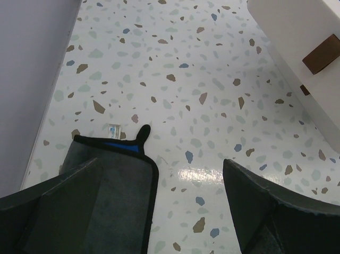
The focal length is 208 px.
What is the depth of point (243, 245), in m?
0.107
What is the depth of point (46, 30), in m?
0.383
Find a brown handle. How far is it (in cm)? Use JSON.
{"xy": [323, 53], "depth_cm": 20.1}
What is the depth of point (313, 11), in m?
0.200
